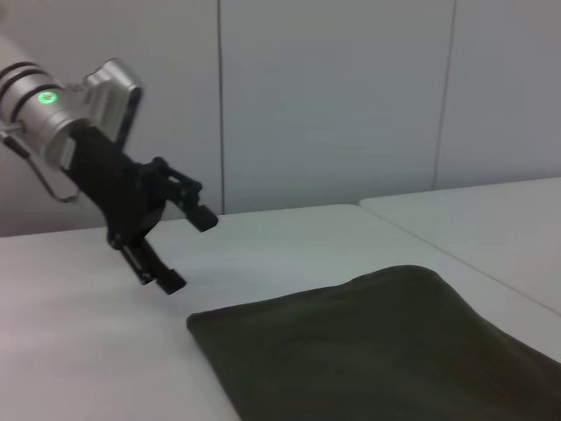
The range from the camera to the spot at pixel (240, 52) is 30.9 inches.
Relative to the spot at pixel (37, 252), the spot at pixel (390, 182) is further back by 12.0 inches.
The depth at the spot at pixel (428, 160) is 37.5 inches.
In this image, the depth of the spot at pixel (369, 146) is roughly 35.6 inches.
Given the spot at pixel (358, 321) and the spot at pixel (434, 404), the farther one from the lens is the spot at pixel (358, 321).
